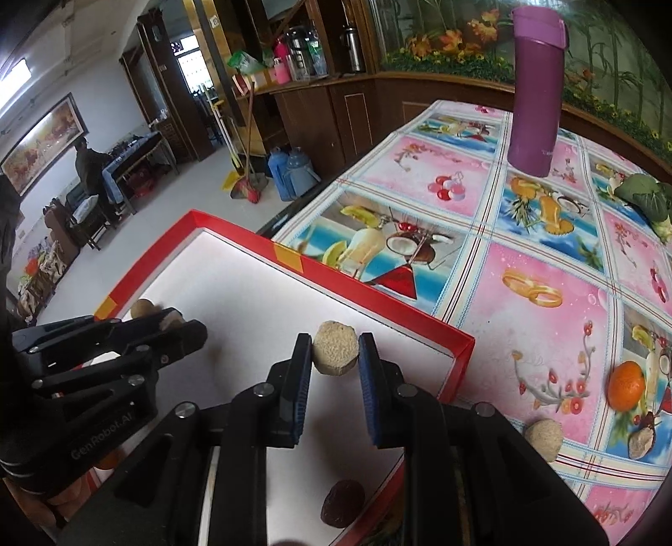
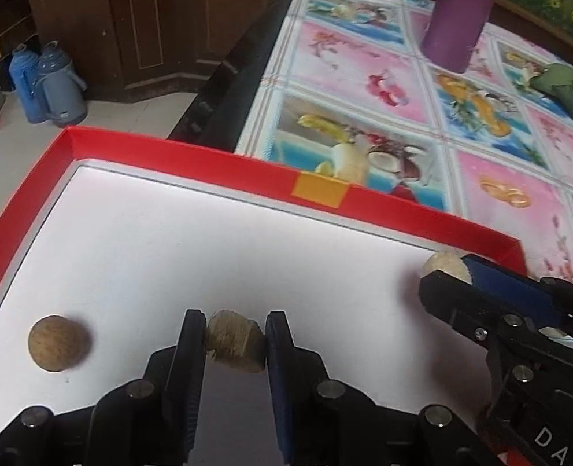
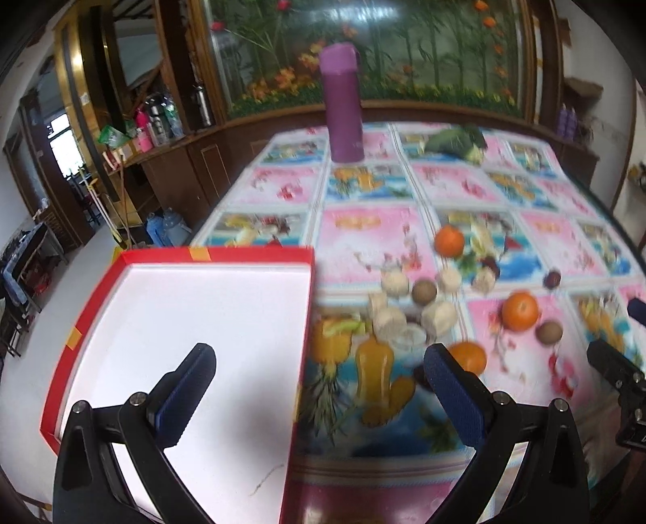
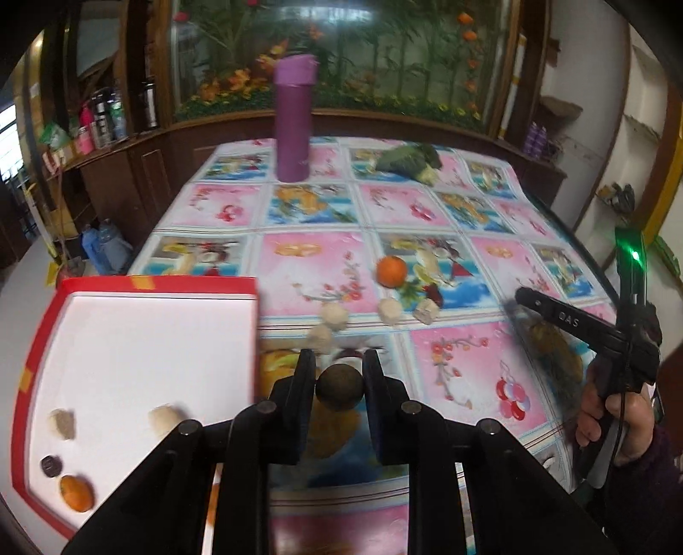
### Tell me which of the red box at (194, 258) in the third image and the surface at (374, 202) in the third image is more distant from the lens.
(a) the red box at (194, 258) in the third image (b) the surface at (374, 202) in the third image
b

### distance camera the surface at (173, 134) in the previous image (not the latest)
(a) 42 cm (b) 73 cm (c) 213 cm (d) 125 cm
d

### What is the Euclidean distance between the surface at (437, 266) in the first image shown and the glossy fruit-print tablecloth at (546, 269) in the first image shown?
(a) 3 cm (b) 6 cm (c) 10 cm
c

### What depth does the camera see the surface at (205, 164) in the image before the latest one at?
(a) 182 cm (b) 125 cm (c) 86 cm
b

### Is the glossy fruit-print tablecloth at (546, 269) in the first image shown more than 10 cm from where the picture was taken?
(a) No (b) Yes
b

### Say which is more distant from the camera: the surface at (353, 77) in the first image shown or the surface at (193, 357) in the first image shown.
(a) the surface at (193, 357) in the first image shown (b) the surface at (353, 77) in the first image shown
b

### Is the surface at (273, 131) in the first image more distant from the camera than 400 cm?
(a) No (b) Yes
a

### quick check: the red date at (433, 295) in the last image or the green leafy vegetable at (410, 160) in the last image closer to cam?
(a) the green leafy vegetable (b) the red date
b

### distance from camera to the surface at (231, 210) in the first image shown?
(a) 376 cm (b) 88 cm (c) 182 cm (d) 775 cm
c

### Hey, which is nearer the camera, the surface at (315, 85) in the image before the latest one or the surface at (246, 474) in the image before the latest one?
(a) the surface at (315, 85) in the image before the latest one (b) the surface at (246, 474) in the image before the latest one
b

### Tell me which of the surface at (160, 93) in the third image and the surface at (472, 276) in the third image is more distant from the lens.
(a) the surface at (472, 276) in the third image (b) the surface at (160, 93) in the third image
b

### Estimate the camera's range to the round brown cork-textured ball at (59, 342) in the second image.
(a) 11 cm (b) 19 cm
a

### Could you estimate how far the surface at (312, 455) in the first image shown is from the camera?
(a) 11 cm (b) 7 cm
a

